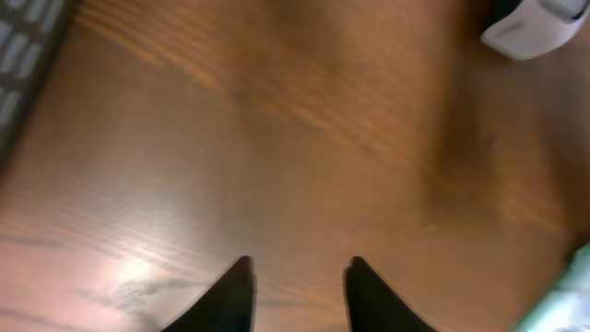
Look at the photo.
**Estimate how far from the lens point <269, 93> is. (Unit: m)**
Roughly 0.307m

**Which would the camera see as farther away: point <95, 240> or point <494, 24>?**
Point <494, 24>

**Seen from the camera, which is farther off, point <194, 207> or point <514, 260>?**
Point <514, 260>

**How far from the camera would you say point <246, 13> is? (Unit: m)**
Roughly 0.296m

